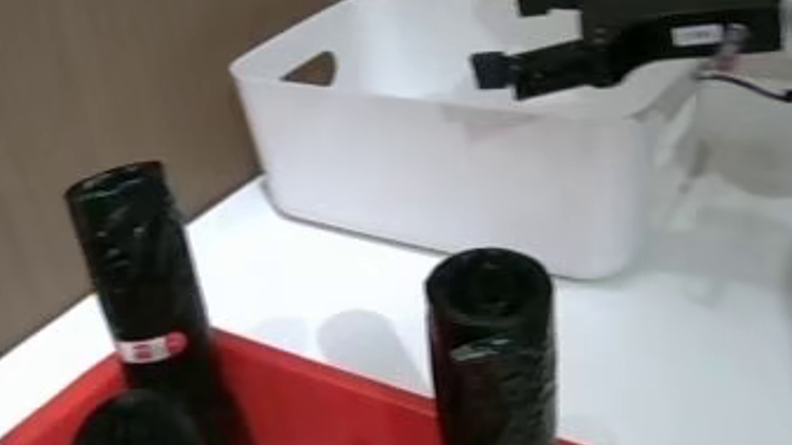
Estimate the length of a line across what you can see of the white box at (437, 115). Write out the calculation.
Real size ≈ 29.7 cm
Edge pixels: (230, 70), (669, 167)
Size in the image = √((669 - 230)² + (167 - 70)²) = 450 px
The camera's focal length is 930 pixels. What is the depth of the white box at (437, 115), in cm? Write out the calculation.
Distance from the camera = focal length · real size / size in the image = 930 · 29.7 / 450 = 61.4 cm
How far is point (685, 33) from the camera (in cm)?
44.1
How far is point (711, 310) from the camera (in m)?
0.529
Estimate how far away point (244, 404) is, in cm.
45.4
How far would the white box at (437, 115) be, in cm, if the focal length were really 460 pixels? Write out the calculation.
Distance from the camera = focal length · real size / size in the image = 460 · 29.7 / 450 = 30.4 cm
